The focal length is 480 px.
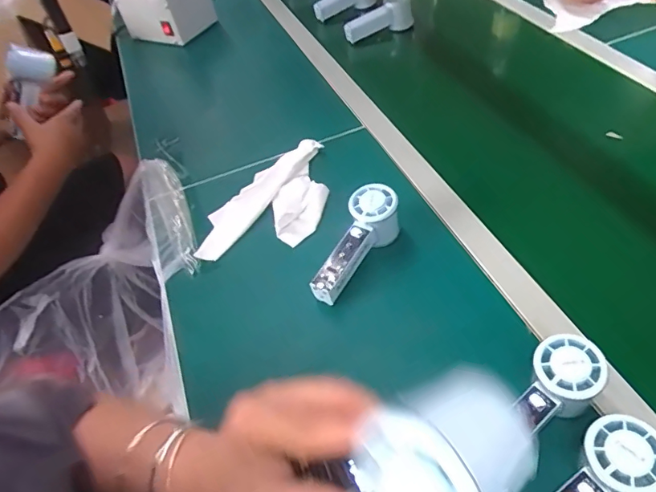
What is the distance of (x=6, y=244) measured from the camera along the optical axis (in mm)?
655

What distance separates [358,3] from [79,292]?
81.6 cm

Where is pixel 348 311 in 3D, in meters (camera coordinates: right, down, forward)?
(0.026, 0.082, 0.597)

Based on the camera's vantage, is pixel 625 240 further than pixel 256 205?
Yes

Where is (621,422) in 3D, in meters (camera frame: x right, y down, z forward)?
(0.226, 0.136, 0.359)

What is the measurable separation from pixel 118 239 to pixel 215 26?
23.60 inches

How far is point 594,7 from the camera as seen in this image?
3.040ft

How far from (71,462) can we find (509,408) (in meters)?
0.289

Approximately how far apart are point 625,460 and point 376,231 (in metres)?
0.325

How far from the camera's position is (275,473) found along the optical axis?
0.830 ft

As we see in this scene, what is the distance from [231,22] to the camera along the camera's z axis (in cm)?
116.2

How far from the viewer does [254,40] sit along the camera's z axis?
1.186 meters

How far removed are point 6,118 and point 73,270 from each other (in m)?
0.278

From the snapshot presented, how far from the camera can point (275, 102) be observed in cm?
141.6

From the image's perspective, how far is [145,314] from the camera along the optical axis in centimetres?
92.2

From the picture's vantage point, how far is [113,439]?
36.8 centimetres

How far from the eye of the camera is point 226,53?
1.202 meters

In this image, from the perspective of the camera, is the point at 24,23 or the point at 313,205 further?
the point at 24,23

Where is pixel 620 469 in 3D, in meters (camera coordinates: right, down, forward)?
(0.213, 0.163, 0.340)

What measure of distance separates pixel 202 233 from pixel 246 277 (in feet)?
0.317

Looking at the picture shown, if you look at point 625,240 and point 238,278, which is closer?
point 238,278

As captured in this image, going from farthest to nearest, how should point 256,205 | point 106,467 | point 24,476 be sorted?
point 256,205 → point 106,467 → point 24,476

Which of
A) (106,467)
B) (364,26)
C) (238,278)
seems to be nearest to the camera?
(106,467)
